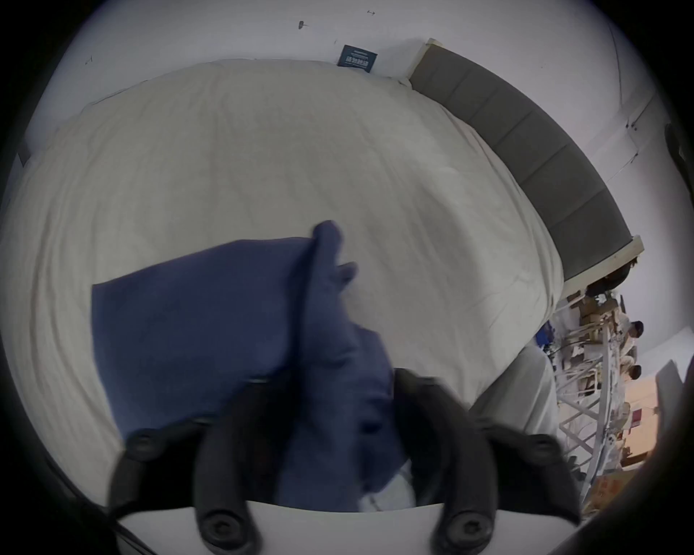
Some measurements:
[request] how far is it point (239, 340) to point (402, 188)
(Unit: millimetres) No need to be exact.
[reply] 262 millimeters
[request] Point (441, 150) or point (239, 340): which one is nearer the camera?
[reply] point (239, 340)
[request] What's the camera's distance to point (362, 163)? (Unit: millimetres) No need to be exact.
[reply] 249 millimeters
